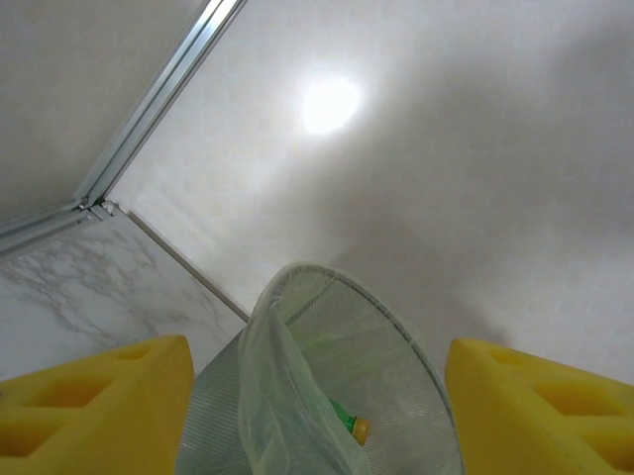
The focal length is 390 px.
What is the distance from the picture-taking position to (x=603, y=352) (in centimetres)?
66.5

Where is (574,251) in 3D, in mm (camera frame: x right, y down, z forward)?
(413, 26, 614)

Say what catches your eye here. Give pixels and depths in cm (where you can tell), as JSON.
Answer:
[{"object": "bin", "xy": [396, 362], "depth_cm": 49.0}, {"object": "green bottle", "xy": [346, 423]}]

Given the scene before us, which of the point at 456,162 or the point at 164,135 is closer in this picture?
the point at 456,162

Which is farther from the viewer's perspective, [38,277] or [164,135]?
[164,135]

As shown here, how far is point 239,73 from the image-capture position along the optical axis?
0.61 meters

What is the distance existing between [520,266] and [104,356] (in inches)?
26.66

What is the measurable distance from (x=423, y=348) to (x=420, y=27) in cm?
44.3

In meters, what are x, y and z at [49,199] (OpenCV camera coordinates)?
(-0.432, -0.059, 0.622)

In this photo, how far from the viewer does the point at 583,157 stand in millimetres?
565

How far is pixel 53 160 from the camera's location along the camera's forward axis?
0.55 meters

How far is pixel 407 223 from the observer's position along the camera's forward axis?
2.115ft

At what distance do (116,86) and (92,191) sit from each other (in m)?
0.24

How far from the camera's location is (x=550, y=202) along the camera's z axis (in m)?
0.59

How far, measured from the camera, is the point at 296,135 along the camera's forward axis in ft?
2.06

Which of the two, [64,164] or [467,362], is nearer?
[467,362]

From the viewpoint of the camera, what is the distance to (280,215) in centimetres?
68.1

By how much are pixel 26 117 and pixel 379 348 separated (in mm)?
502
